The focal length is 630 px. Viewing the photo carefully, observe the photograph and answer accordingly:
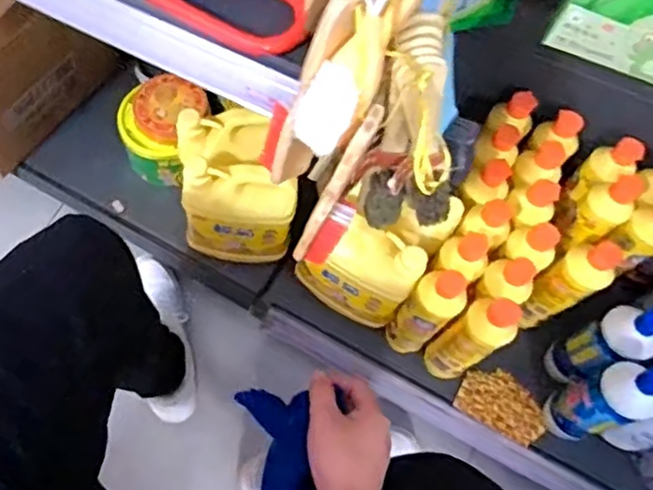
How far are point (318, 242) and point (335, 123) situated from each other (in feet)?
0.566

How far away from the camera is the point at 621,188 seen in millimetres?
812

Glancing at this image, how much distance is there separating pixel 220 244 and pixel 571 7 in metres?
0.516

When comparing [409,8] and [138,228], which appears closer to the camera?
[409,8]

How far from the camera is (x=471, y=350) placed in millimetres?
791

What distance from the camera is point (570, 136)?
829 mm

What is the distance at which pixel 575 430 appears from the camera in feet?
2.775

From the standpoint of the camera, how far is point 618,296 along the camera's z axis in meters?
0.947

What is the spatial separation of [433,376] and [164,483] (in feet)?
1.395

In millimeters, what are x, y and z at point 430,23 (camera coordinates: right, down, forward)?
(62, -137, 393)

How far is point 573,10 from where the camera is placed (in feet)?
1.717

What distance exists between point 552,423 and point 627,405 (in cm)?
14.8

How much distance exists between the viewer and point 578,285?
2.609 feet

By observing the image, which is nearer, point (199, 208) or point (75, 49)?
point (199, 208)

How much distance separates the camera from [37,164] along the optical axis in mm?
961

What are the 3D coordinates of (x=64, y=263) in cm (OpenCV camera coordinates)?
(-24.1, 1.8, 54.9)

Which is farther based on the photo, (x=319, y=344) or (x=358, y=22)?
(x=319, y=344)

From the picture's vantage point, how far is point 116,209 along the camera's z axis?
37.10 inches

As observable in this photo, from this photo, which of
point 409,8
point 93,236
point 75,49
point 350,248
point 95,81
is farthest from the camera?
point 95,81

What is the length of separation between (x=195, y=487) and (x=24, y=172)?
1.837 feet

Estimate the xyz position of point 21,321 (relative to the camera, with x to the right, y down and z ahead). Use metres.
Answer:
(-0.250, 0.064, 0.488)

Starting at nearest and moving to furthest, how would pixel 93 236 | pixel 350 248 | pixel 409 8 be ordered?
pixel 409 8
pixel 93 236
pixel 350 248

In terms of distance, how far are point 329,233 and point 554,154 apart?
14.17 inches
